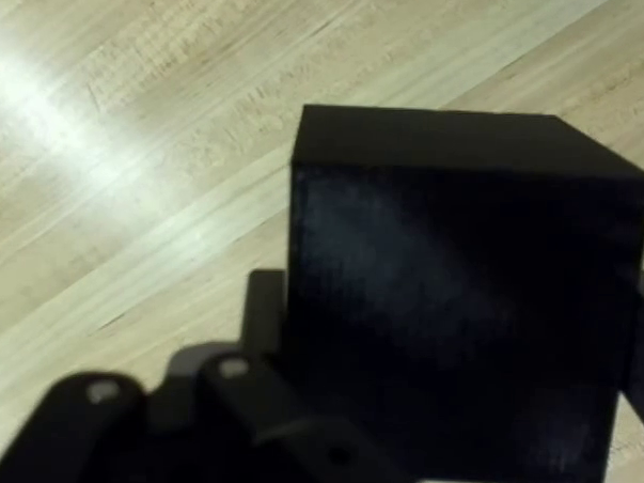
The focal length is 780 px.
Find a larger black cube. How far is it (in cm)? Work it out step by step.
Location: (471, 213)
Edges: (288, 285), (637, 306)
Apparent span = √((637 - 288)² + (306 - 285)²) = 350 px
Actual span ≈ 6.4 cm
Depth = focal length · actual span / apparent span = 780 · 6.4 / 350 = 14.3 cm
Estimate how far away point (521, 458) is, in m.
0.155
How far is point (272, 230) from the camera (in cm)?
36.4
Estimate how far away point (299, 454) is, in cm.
9.1
